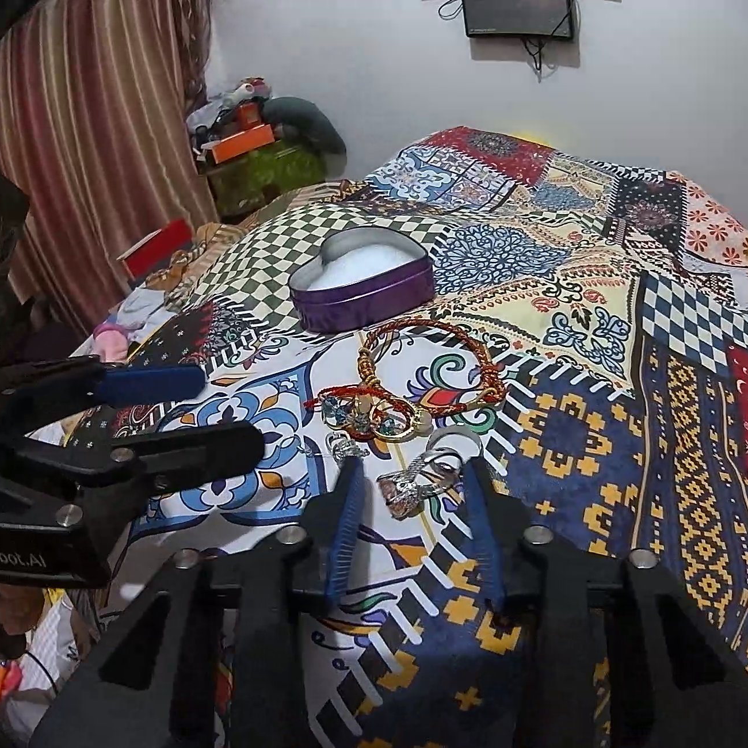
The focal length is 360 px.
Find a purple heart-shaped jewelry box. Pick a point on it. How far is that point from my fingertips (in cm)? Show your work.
Where the fingertips would meet: at (411, 478), depth ≈ 12.9 cm
Purple heart-shaped jewelry box: at (373, 300), depth ≈ 22.7 cm
Forward = object depth − fingertip depth = 22.7 − 12.9 = 9.8 cm
Right of the fingertips ≈ -2.4 cm
Down from the fingertips ≈ -8.9 cm
Total distance = √(forward² + right² + down²) = √(9.8² + (-2.4)² + (-8.9)²) = 13.5 cm
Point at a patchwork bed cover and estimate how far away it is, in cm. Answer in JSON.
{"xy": [655, 419], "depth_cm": 14.4}
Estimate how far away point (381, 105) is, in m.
1.230
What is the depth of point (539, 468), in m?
0.123
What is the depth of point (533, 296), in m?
0.195
